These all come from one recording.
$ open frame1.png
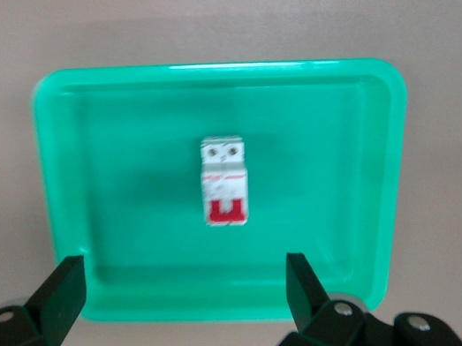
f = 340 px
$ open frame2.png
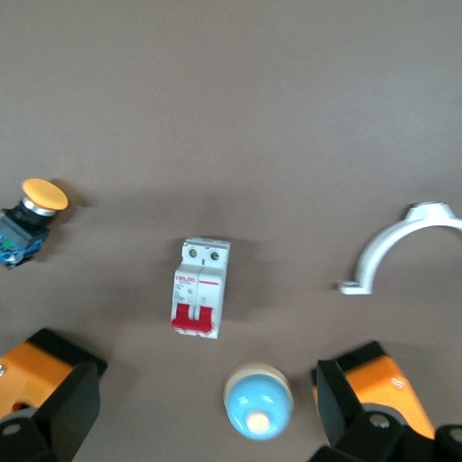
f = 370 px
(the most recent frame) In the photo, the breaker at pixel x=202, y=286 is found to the left of the gripper.
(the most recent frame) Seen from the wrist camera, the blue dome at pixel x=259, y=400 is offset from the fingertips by 0.036 m right.
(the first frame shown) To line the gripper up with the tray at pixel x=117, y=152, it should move 0.078 m left and 0.022 m up.
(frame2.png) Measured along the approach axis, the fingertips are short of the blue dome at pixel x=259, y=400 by 0.150 m.
